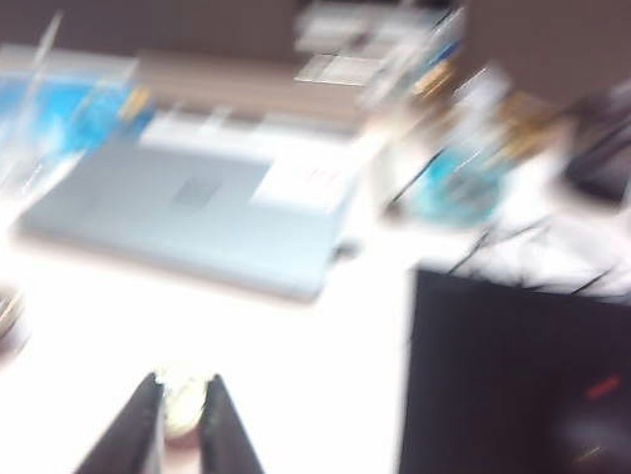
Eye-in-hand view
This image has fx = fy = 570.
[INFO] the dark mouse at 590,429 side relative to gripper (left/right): Right
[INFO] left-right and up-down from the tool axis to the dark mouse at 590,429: Right by 23.1 cm / down by 24.8 cm
